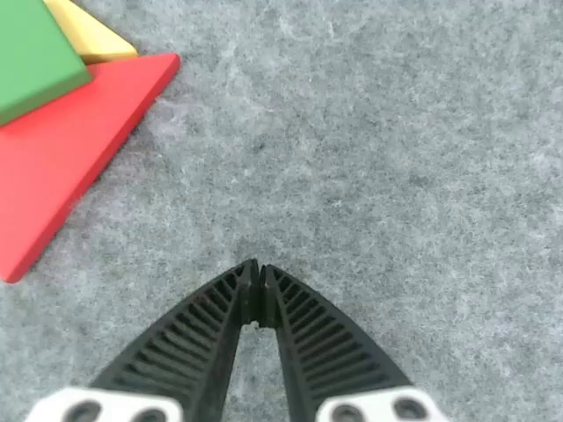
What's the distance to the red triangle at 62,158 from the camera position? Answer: 13.3 cm.
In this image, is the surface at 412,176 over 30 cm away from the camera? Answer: No.
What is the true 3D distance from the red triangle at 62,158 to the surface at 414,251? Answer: 13.1 cm.
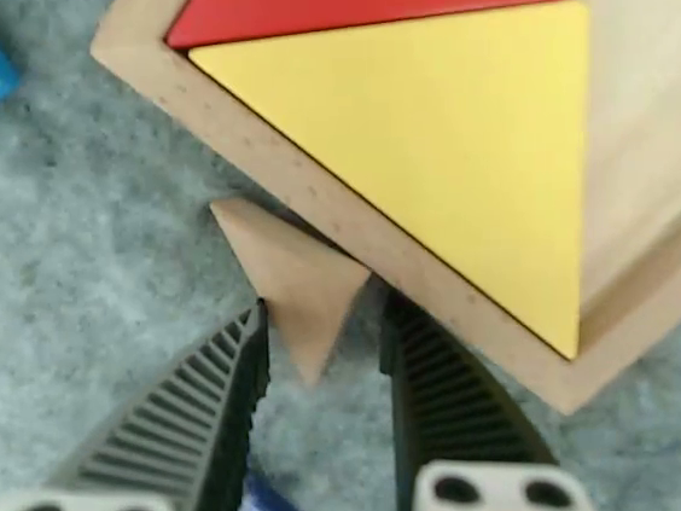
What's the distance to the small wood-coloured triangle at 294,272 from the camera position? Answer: 11.4 cm.
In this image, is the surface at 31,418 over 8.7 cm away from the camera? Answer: Yes.
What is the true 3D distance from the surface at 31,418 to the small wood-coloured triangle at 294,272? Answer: 8.0 cm.
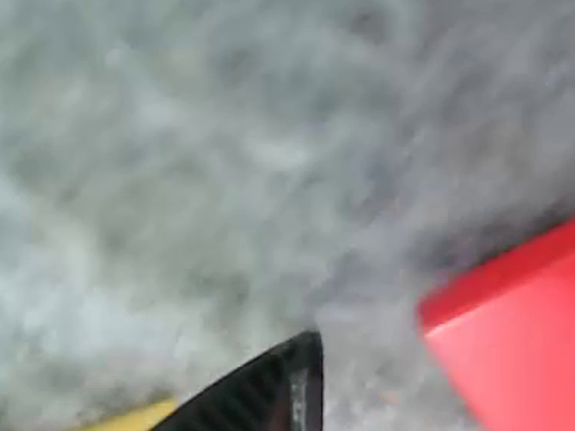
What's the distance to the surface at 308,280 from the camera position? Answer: 11.9 cm.
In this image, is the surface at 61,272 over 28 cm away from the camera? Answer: No.
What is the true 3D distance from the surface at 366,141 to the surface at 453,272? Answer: 2.9 cm.
